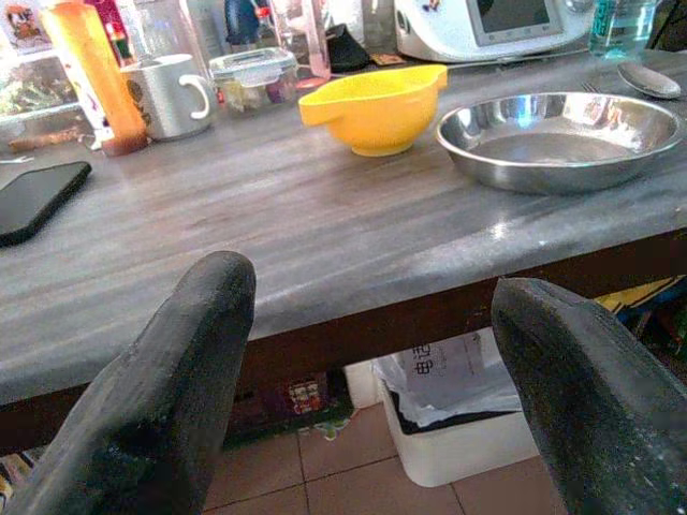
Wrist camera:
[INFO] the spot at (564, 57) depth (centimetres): 60.8
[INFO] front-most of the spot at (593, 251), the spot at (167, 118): spot at (593, 251)
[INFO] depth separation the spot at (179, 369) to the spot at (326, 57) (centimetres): 62.5
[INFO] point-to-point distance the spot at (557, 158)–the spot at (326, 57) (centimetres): 47.8
